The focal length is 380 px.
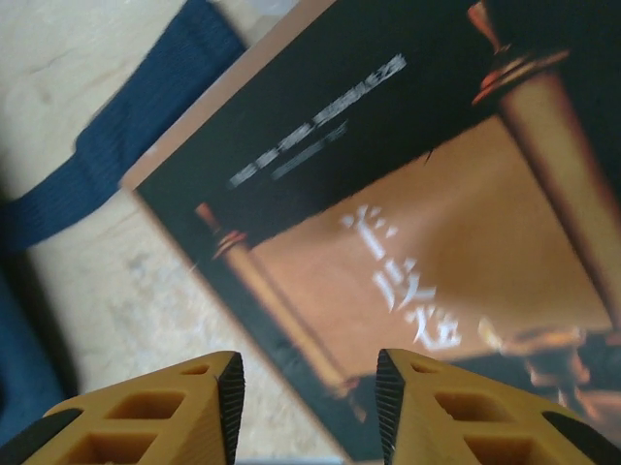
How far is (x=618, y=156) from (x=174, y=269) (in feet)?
0.505

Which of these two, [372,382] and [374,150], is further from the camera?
[372,382]

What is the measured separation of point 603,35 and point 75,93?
0.520ft

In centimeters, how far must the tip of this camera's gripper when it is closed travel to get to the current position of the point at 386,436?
2.3

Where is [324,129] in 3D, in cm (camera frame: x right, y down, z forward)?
(0.4, -2.5, 9.3)

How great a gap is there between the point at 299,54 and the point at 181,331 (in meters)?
0.146

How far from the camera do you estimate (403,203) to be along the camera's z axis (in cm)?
9.5

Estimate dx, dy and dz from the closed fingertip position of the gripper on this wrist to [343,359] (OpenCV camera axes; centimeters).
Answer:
(1.1, 1.1, 3.8)

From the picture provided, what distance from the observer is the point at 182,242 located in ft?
0.442

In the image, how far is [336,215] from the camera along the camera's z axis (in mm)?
104

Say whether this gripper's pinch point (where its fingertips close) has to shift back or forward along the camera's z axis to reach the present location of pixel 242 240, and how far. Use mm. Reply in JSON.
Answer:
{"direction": "forward", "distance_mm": 29}

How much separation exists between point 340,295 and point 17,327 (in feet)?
0.592

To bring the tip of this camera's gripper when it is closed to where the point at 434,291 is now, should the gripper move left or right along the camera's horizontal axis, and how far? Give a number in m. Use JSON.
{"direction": "right", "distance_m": 0.034}

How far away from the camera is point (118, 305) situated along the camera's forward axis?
19.7cm

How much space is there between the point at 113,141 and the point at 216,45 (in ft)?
0.193

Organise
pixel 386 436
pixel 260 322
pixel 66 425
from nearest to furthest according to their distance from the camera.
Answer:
1. pixel 66 425
2. pixel 386 436
3. pixel 260 322

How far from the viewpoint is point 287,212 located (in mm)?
110

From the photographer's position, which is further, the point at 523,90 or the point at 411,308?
the point at 411,308

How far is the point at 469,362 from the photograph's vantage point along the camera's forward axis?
11.1cm

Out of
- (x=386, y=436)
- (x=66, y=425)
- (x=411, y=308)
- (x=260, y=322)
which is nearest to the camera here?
(x=66, y=425)

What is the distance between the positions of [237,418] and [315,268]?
4.7cm

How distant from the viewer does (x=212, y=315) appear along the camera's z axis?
17.0cm

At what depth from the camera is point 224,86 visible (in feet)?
0.322

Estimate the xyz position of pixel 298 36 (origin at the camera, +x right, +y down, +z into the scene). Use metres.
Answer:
(-0.002, -0.043, 0.085)

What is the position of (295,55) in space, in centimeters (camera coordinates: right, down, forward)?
(-0.3, -4.0, 8.7)

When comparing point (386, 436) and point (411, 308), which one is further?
point (411, 308)

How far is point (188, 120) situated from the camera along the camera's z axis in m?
0.108
